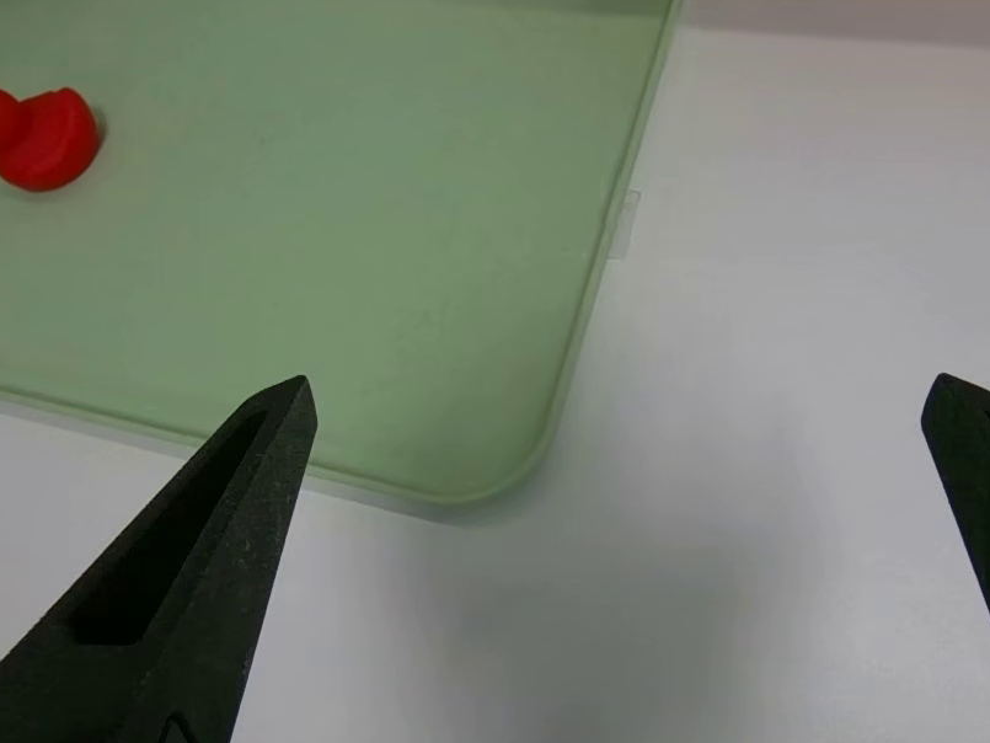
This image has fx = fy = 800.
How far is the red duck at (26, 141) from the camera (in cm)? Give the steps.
Physical size ~ 4.0 cm
Opposite edges: (24, 190), (28, 98)
Size in pixels = sqrt((28 - 24)**2 + (190 - 98)**2) = 92 px
Depth = focal length * physical size / size in pixels = 800 * 4.0 / 92 = 34.8 cm
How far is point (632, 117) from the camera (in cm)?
31.5
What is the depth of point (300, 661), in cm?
26.2
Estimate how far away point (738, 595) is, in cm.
24.6
